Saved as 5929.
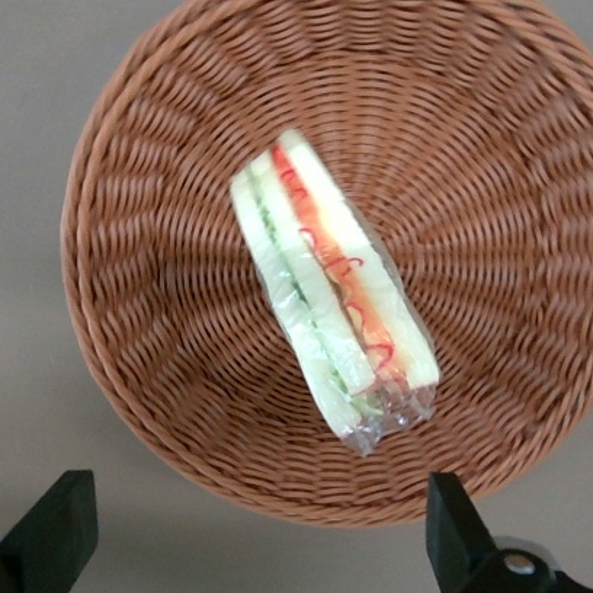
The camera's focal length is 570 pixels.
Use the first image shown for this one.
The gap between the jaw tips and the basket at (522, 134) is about 23cm.
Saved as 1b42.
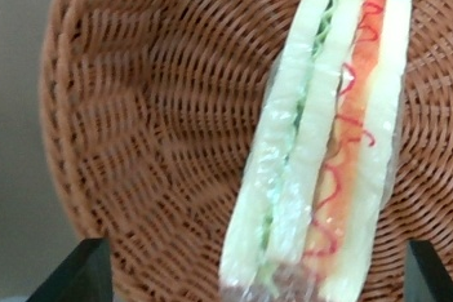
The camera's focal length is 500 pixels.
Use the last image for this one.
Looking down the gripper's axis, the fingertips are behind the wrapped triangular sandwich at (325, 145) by 3cm.
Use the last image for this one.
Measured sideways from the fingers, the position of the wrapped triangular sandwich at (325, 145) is 2cm to the right.
